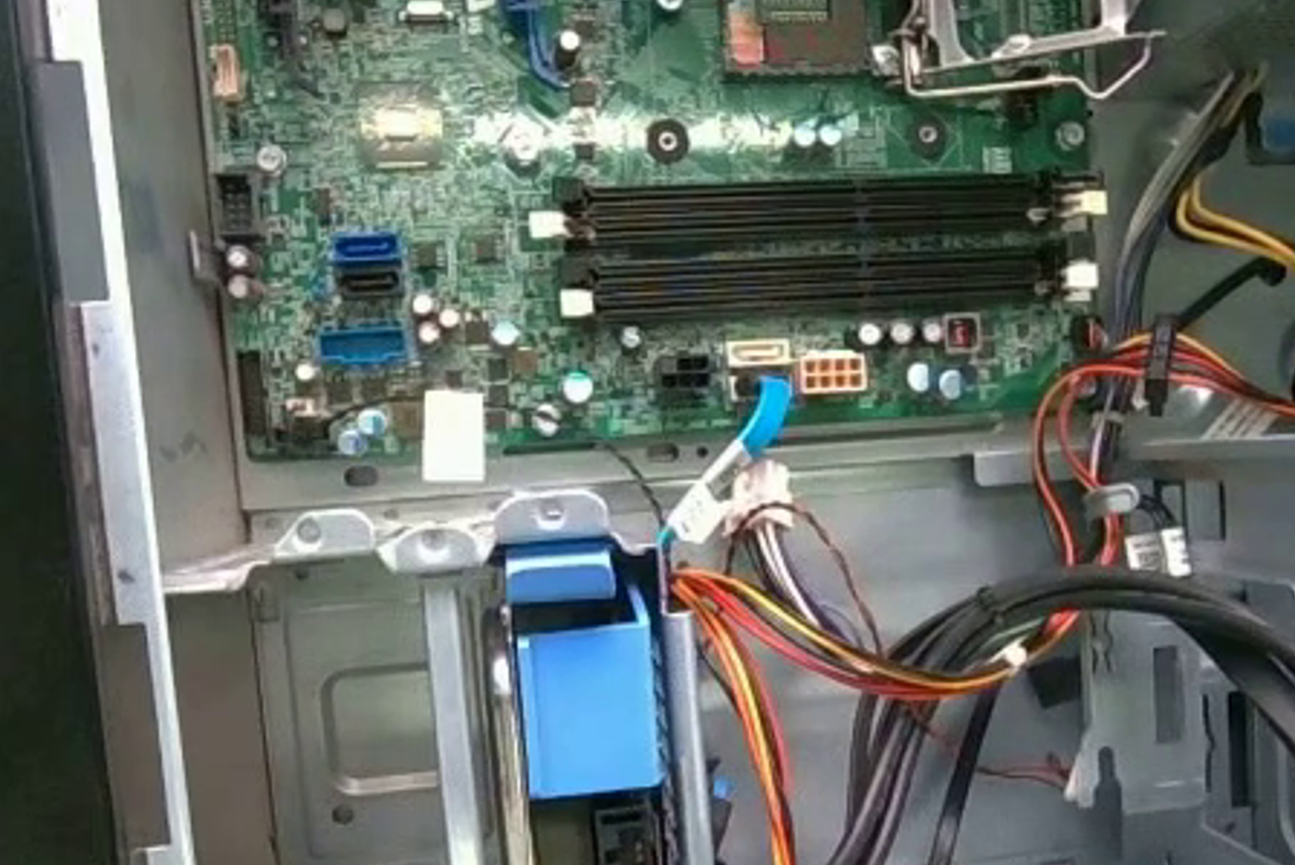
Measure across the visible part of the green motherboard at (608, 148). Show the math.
Physical span: about 24.7 cm
Opposite edges: (212, 148), (1085, 148)
Apparent span = 1085 - 212 = 873 px
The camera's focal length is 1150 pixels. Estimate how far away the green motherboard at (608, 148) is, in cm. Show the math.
Depth = focal length * physical span / apparent span = 1150 * 24.7 / 873 = 32.5 cm
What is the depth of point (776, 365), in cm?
32.3
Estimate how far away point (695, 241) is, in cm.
31.7
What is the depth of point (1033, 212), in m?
0.33
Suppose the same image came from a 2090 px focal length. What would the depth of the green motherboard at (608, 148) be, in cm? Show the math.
Depth = focal length * physical span / apparent span = 2090 * 24.7 / 873 = 59.1 cm
